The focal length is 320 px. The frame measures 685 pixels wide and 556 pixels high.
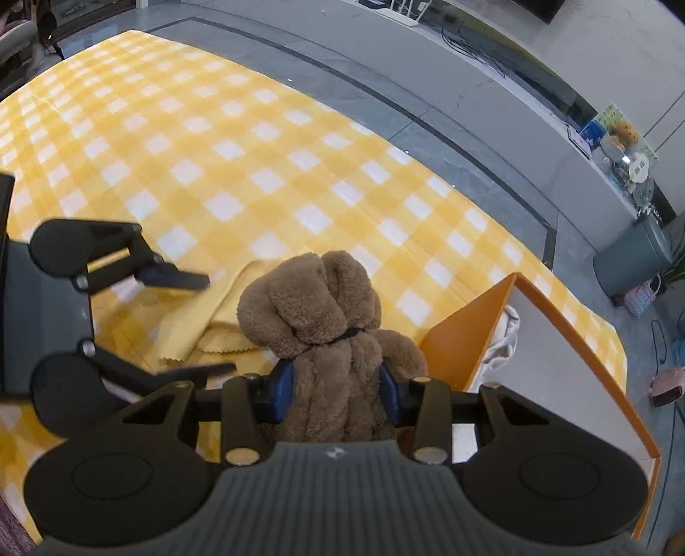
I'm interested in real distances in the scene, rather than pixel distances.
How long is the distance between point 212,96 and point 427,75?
1221 mm

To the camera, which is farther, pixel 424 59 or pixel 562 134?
pixel 424 59

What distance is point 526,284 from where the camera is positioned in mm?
179

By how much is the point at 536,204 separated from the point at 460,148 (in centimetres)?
41.7

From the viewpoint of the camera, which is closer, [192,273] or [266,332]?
[266,332]

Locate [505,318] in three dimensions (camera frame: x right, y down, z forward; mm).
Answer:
(103, 19, 181)

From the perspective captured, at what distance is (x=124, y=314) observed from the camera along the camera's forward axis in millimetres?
207

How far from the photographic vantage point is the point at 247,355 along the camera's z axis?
223 millimetres

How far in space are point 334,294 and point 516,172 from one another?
147.1cm

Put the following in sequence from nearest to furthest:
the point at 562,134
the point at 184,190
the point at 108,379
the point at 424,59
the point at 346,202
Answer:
the point at 108,379 < the point at 184,190 < the point at 346,202 < the point at 562,134 < the point at 424,59

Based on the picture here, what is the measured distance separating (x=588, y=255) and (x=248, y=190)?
60.25 inches

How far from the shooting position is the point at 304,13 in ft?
3.879

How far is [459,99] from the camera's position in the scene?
1168mm

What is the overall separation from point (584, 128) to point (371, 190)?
151.1cm

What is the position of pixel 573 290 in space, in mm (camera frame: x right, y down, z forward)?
(924, 12, 1020)

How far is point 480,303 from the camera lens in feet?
0.648

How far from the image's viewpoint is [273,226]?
276 mm

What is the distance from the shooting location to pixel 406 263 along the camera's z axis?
300 millimetres

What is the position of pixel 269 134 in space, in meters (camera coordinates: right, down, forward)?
(-0.079, -0.174, 0.328)

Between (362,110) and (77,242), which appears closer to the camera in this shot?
(77,242)

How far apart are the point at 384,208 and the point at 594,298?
1275 millimetres

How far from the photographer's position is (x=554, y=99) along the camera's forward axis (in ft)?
3.507

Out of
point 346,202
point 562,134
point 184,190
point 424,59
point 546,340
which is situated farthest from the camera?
point 424,59
